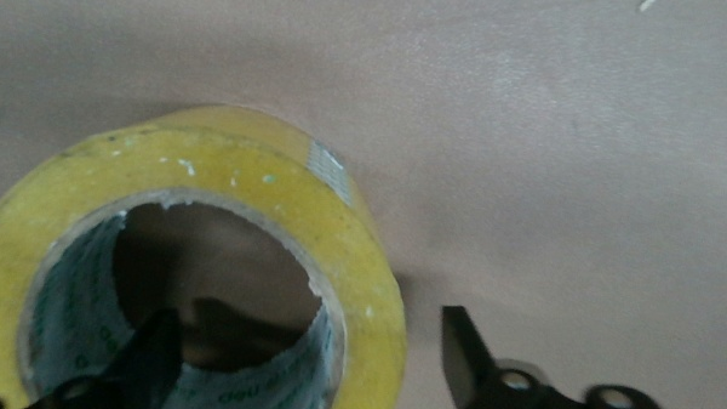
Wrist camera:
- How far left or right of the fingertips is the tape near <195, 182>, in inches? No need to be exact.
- Should be 1 inch to the left.
